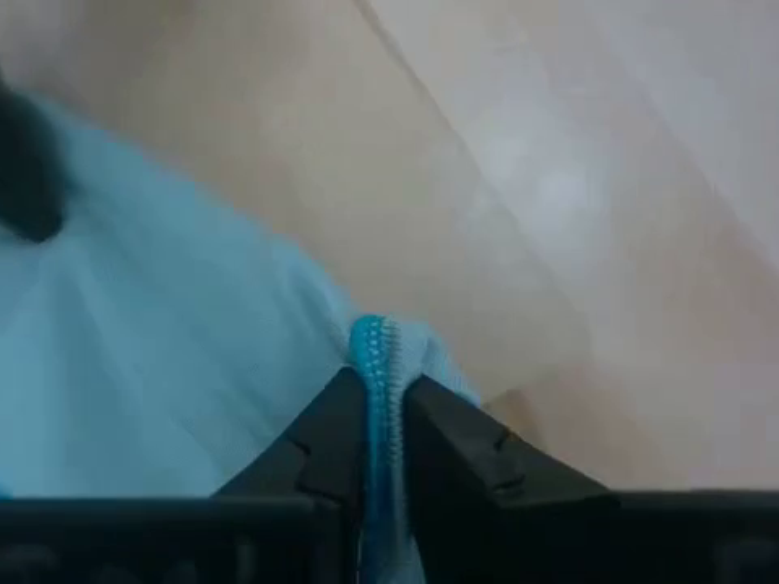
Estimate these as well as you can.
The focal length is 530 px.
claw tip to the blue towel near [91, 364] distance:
86 millimetres
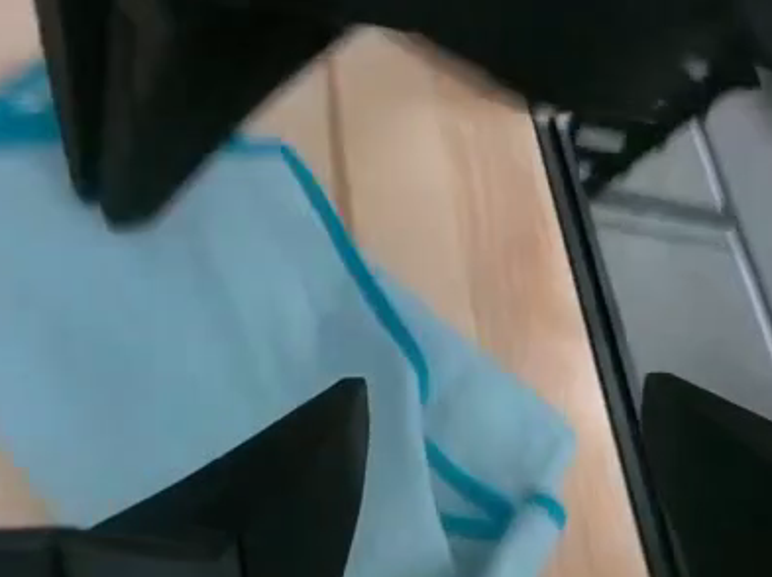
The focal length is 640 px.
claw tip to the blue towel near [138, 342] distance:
117 millimetres
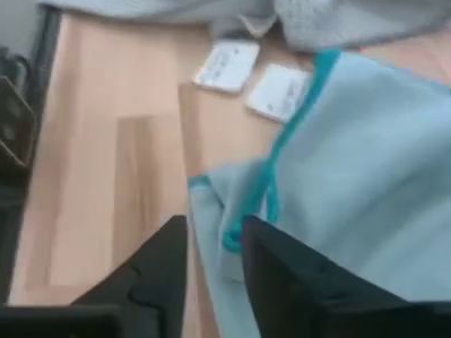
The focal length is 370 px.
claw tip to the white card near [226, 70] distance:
179 millimetres
